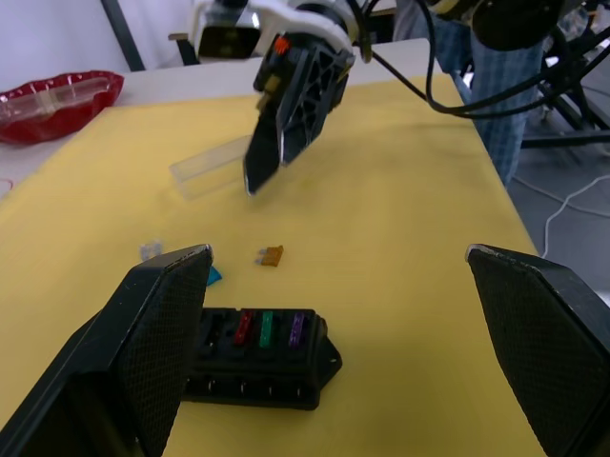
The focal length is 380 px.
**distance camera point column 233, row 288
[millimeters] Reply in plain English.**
Along the camera's viewing axis, point column 233, row 288 is 254 mm out.

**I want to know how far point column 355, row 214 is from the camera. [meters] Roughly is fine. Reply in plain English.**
From where the picture was taken, point column 355, row 214 is about 0.30 m away.

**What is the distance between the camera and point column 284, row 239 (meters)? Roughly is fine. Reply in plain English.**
The camera is separated from point column 284, row 239 by 0.29 m.

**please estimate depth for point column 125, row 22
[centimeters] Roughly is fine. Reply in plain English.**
Point column 125, row 22 lies at roughly 115 cm from the camera.

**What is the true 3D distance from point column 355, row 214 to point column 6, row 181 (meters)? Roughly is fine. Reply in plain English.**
distance from point column 355, row 214 to point column 6, row 181 is roughly 0.45 m

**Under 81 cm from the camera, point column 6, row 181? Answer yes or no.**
Yes.

